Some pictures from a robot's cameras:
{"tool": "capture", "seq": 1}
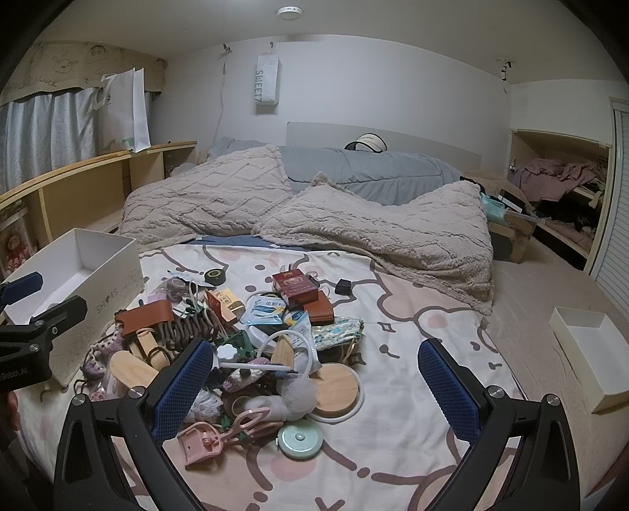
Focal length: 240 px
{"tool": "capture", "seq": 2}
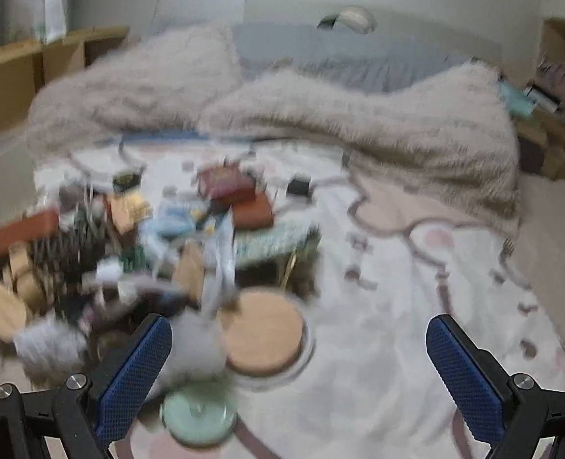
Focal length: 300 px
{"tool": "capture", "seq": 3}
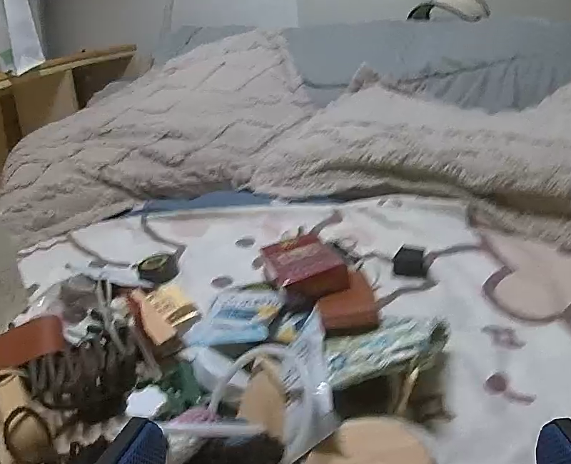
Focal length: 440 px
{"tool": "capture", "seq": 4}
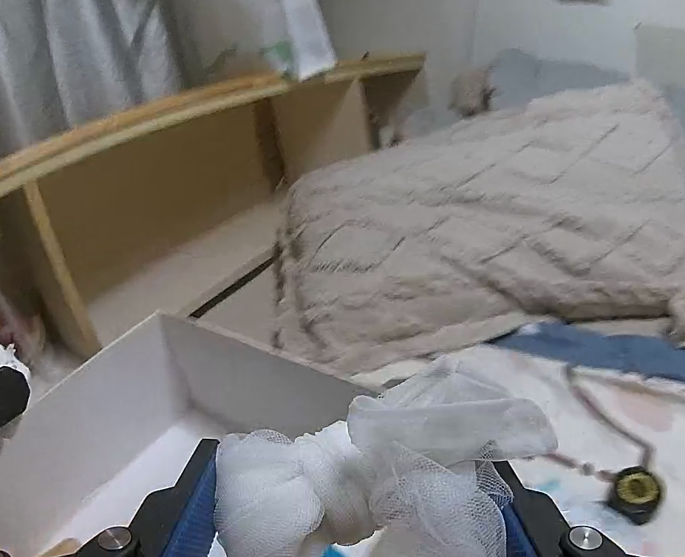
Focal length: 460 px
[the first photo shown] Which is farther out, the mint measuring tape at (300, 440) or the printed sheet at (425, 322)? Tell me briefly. Looks like the printed sheet.
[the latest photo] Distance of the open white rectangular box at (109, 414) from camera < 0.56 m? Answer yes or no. yes
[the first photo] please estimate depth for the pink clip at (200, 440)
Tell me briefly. About 0.194 m from the camera.
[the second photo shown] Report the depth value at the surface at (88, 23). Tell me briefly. Somewhere near 1.014 m.
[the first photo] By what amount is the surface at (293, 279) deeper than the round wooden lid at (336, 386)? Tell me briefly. It's 0.169 m farther away.
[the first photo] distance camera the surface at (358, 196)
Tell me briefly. Approximately 0.913 m.
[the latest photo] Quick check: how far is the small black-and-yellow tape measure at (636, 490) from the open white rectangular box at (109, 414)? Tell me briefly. The distance is about 0.434 m.
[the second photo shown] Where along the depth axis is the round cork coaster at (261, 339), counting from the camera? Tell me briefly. Around 0.208 m.
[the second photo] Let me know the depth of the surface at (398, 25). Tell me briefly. Maybe 0.972 m.
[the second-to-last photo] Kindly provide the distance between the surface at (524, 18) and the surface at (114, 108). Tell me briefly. Estimated: 0.899 m.
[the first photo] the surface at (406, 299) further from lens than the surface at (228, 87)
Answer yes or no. no
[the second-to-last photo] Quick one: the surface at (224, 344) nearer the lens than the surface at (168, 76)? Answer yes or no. yes
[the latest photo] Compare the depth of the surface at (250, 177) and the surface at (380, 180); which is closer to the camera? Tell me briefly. The surface at (380, 180) is in front.
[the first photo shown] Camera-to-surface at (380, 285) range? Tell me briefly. Looks like 0.504 m.
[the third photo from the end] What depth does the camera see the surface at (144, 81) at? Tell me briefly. Close to 0.654 m.
